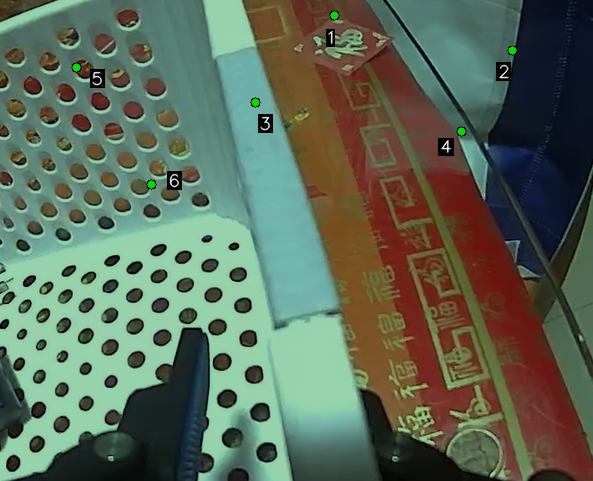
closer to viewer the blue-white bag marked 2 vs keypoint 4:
keypoint 4
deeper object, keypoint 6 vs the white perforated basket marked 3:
keypoint 6
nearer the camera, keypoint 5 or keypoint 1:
keypoint 5
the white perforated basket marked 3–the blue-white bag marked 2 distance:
40.1 cm
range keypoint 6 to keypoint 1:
21.6 cm
